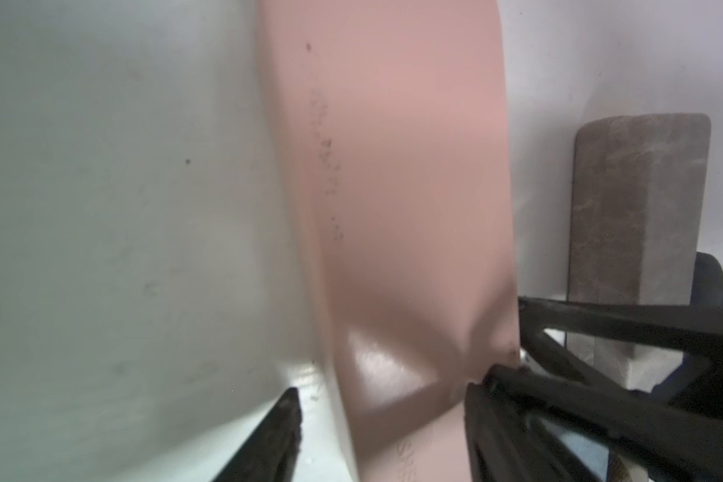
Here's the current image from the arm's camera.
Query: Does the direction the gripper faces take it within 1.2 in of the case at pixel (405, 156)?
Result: no
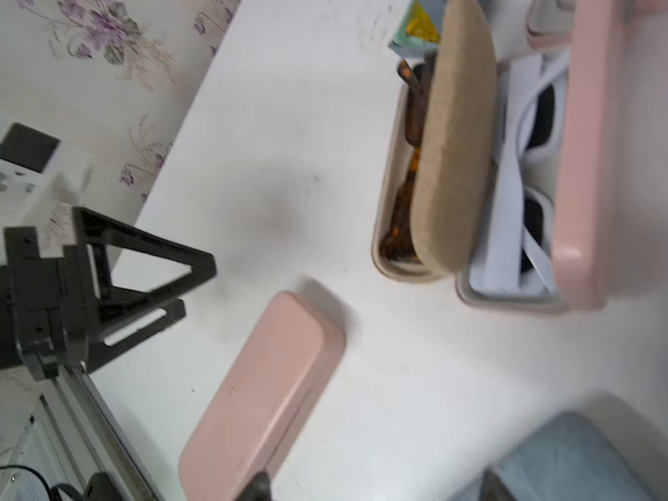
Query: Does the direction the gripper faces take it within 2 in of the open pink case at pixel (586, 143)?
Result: no
